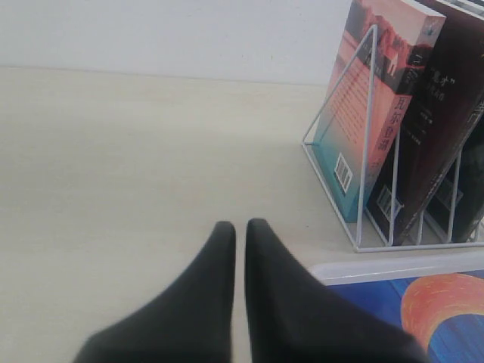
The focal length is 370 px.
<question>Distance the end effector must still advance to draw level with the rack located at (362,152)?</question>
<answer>To be level with the rack located at (362,152), the gripper must still advance 25.4 centimetres.</answer>
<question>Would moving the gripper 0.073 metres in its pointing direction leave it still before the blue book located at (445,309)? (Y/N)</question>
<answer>Y.</answer>
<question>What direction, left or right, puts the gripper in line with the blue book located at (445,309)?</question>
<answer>To line up with the blue book located at (445,309), the gripper must shift right.</answer>
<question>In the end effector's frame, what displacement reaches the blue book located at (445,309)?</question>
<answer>The hand-frame displacement from the fingertips to the blue book located at (445,309) is 16.9 centimetres right, 15.1 centimetres down and 15.1 centimetres forward.</answer>
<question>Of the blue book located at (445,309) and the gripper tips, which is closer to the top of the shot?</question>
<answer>The gripper tips are nearer the top of the shot than the blue book located at (445,309).</answer>
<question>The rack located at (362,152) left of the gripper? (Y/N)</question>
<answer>N.</answer>
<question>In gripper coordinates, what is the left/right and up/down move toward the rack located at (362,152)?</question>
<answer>In the gripper's own frame, pointing the fingers straight at the rack located at (362,152) calls for a shift of 12.1 centimetres right and 4.8 centimetres down.</answer>
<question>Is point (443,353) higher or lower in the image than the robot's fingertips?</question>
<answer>In the image, point (443,353) appears lower than the robot's fingertips.</answer>
